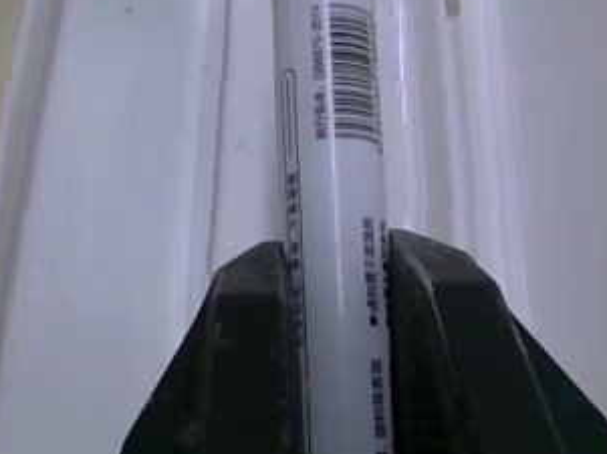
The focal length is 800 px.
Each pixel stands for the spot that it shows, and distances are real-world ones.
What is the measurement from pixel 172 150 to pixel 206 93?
0.015m

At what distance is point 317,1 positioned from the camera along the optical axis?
0.102 metres

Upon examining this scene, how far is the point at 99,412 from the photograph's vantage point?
5.36 inches

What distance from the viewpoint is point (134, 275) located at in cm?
14.6

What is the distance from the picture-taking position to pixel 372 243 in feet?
0.305

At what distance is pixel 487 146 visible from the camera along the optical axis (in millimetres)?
174

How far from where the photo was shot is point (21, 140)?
14.8 cm

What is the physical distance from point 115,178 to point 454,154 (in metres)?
0.070

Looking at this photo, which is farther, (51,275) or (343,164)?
(51,275)

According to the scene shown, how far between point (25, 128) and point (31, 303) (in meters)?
0.035

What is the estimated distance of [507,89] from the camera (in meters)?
0.183

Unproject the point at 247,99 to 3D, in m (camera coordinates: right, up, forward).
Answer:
(-0.012, 0.027, 0.166)

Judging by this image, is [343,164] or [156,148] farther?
[156,148]

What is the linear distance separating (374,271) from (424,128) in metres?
0.086

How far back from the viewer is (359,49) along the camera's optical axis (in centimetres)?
10.2

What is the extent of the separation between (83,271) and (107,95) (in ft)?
0.122

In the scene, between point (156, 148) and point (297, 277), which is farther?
point (156, 148)

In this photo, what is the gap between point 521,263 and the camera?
170mm

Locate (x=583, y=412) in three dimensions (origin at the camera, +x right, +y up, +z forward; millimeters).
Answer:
(23, -15, 67)

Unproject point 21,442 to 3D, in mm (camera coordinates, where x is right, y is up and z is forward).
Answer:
(-47, -36, 131)

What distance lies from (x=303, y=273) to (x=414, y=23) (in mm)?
109
